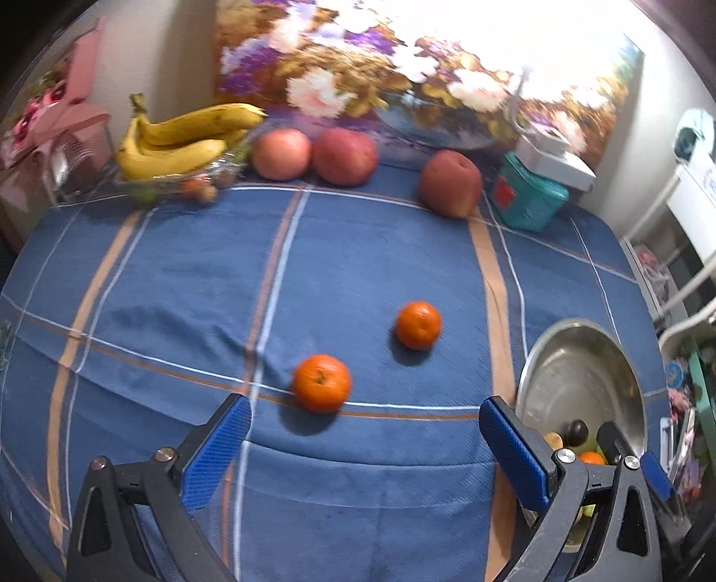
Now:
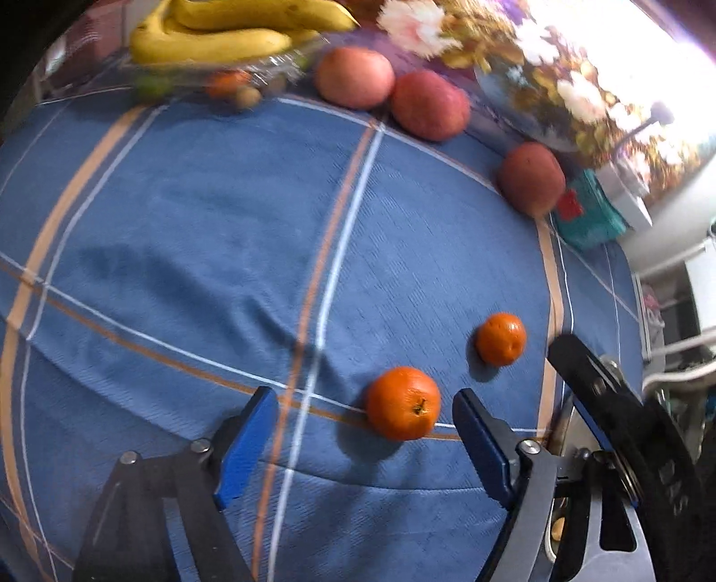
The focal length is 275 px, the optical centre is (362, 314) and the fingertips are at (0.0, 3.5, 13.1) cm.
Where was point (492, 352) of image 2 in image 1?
[407, 337]
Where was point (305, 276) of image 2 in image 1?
[252, 308]
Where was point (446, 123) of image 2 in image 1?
[355, 166]
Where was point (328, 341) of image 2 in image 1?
[268, 348]
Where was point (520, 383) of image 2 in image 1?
[460, 364]
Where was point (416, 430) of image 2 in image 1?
[327, 399]
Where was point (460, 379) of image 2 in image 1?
[383, 364]
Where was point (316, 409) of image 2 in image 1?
[263, 395]
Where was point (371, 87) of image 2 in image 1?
[292, 159]
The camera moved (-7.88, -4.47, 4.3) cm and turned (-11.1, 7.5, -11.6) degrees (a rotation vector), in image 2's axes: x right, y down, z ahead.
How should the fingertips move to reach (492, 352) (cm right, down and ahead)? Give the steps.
In image 1: (407, 337)
Lens distortion: too large to triangulate
Estimated depth ≈ 16.5 cm
Right of the camera ≈ 8.6 cm
Down from the camera ≈ 2.5 cm
Offset = (right, down, depth) - fingertips = (8.6, 2.5, 16.5) - (0.0, 3.5, 13.1) = (8.6, -1.0, 3.4) cm
Between the fingers? no
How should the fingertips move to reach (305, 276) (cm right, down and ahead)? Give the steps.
In image 1: (252, 308)
Lens distortion: too large to triangulate
Estimated depth ≈ 15.3 cm
Right of the camera = (x - centre x) * depth / focal length = (305 - 362) * 15.3 / 275 = -3.2 cm
Down from the camera = (y - centre y) * depth / focal length = (276 - 314) * 15.3 / 275 = -2.1 cm
Offset = (right, down, depth) - fingertips = (-3.2, -2.1, 15.3) - (0.0, 3.5, 13.1) = (-3.2, -5.6, 2.2) cm
Between the fingers? no
